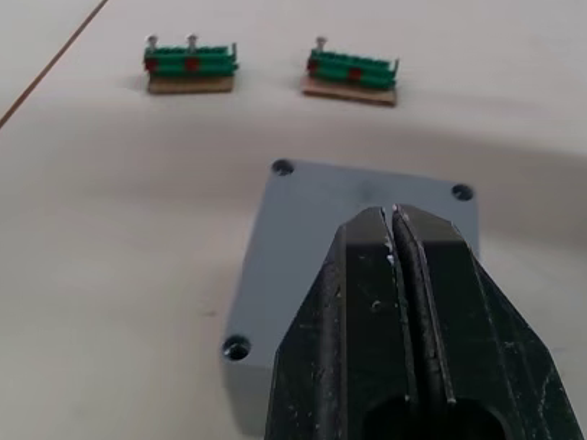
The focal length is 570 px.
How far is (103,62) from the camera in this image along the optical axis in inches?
12.21

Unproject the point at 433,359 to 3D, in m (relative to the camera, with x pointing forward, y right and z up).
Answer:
(0.062, 0.015, -0.015)

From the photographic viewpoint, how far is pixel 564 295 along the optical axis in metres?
0.227

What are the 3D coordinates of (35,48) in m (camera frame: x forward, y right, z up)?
(0.316, -0.142, 0.094)

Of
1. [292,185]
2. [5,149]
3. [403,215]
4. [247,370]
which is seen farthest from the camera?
[5,149]

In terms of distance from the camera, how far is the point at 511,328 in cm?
6.5

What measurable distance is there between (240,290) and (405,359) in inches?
4.18

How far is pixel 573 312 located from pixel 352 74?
0.519 ft

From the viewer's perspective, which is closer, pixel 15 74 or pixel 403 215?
pixel 403 215

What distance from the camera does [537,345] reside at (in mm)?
64

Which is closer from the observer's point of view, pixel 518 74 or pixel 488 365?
pixel 488 365

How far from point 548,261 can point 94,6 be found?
11.48 inches

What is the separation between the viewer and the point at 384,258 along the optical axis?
7.4cm

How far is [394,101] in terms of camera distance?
0.973 feet

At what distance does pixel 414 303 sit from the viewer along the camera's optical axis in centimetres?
7.0

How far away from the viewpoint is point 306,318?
71mm

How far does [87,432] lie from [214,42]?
0.712 feet

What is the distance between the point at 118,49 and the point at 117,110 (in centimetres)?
5.1

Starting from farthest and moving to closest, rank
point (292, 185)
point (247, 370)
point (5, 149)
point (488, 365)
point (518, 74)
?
1. point (518, 74)
2. point (5, 149)
3. point (292, 185)
4. point (247, 370)
5. point (488, 365)

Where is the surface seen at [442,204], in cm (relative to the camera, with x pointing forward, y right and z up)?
(18.5, 4.9, 0.5)

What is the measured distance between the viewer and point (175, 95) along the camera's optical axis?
29.5cm

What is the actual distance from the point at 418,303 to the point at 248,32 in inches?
11.53
